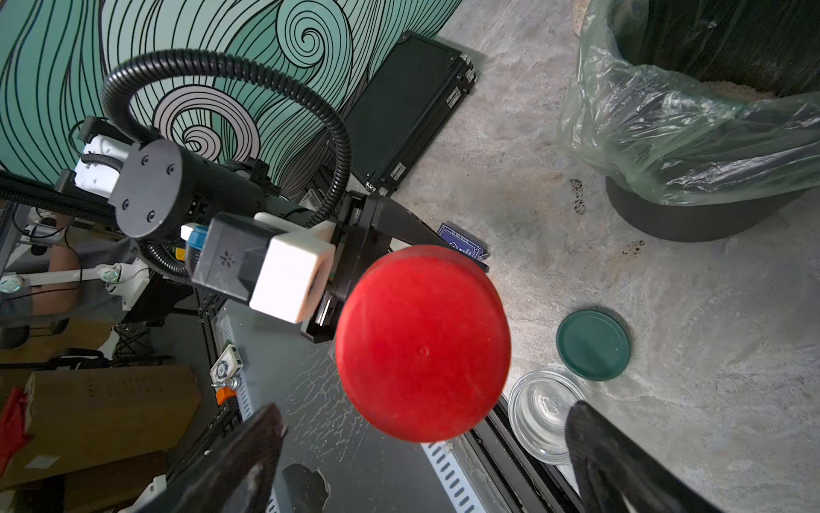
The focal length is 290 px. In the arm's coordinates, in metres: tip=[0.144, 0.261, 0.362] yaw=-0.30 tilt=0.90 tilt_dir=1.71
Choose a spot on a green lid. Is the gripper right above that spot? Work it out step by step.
Green lid: at (590, 337)
Going straight down, the gripper lands at: (421, 417)
Error right in the image ≈ 0.065 m
Error up in the image ≈ 0.044 m
Image right, in the arm's axes = (cos(yaw), sin(yaw)) = (cos(-0.30), sin(-0.30)) = (0.955, -0.296)
Image up, in the arm's axes = (-sin(yaw), cos(yaw)) = (0.296, 0.955)
Move = error right × image right + error up × image up = 0.065 × (0.955, -0.296) + 0.044 × (0.296, 0.955) = (0.075, 0.023) m
Goal = tip + move = (0.144, 0.261) + (0.075, 0.023) = (0.219, 0.284) m
Length of the move = √(0.075² + 0.023²) = 0.078 m
Lined up (within 0.02 m)? 0.078 ≥ 0.02, so no
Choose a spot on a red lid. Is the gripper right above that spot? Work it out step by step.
Red lid: at (423, 334)
Going straight down, the gripper lands at: (421, 417)
Error right in the image ≈ 0.005 m
Error up in the image ≈ 0.025 m
Image right, in the arm's axes = (cos(yaw), sin(yaw)) = (cos(-0.30), sin(-0.30)) = (0.955, -0.296)
Image up, in the arm's axes = (-sin(yaw), cos(yaw)) = (0.296, 0.955)
Move = error right × image right + error up × image up = 0.005 × (0.955, -0.296) + 0.025 × (0.296, 0.955) = (0.012, 0.022) m
Goal = tip + move = (0.144, 0.261) + (0.012, 0.022) = (0.156, 0.283) m
Length of the move = √(0.012² + 0.022²) = 0.025 m
Lined up (within 0.02 m)? 0.025 ≥ 0.02, so no
